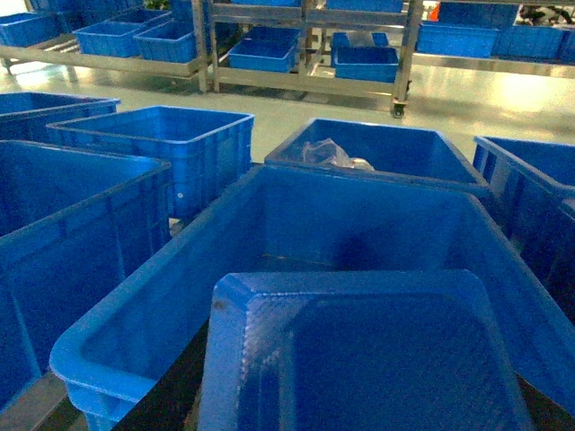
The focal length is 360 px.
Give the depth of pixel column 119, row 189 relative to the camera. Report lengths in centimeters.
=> Roughly 44.2 centimetres.
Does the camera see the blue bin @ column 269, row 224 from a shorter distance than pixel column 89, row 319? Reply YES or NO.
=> NO
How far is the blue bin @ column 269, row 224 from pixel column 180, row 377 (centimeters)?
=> Around 52.8 centimetres.
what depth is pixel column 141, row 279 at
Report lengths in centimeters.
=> Around 26.6 centimetres.
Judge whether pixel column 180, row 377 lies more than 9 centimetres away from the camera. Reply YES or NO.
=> NO
